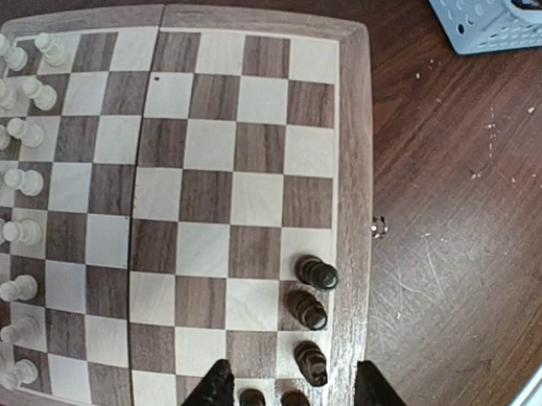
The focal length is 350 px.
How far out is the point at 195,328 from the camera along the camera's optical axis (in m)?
0.19

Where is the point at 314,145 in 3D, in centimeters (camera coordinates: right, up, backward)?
(2.6, 3.5, -20.8)

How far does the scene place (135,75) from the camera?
20.3cm

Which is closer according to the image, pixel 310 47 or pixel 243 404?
pixel 243 404

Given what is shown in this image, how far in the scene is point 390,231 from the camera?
232mm

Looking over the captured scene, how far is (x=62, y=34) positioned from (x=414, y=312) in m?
0.32

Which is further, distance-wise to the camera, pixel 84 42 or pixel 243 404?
pixel 84 42

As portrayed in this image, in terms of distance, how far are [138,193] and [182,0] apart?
0.16 meters

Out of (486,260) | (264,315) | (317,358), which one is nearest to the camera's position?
(317,358)

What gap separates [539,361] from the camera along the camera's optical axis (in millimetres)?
231

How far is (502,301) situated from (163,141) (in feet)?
0.91

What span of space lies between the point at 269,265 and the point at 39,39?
0.20 m

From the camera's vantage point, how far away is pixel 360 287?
0.20 metres

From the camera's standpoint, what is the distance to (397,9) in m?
0.25

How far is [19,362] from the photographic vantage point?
174mm

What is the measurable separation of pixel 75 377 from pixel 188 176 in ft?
0.49

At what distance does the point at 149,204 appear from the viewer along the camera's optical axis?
19.7 centimetres

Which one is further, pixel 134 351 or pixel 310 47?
pixel 310 47

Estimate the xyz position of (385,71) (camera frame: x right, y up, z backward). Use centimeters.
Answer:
(8.6, 10.0, -24.4)

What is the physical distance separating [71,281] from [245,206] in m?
0.12

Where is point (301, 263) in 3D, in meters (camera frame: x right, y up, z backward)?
(0.017, -0.034, -0.193)

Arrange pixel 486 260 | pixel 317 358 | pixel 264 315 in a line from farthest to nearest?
pixel 486 260, pixel 264 315, pixel 317 358

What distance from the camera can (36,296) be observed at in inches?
7.31
